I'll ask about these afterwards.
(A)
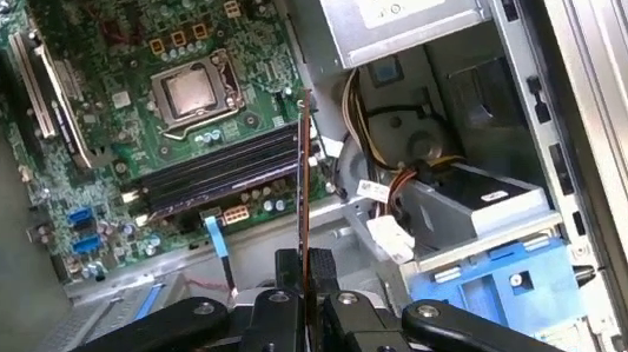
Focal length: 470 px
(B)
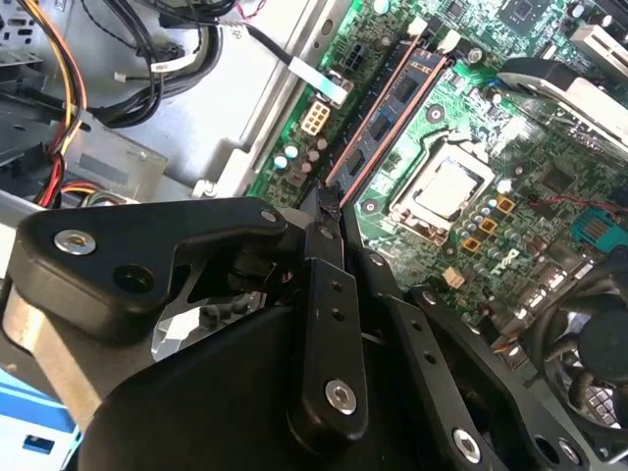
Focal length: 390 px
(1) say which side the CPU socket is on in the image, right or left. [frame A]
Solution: Left
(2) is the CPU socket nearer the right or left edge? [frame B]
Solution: Right
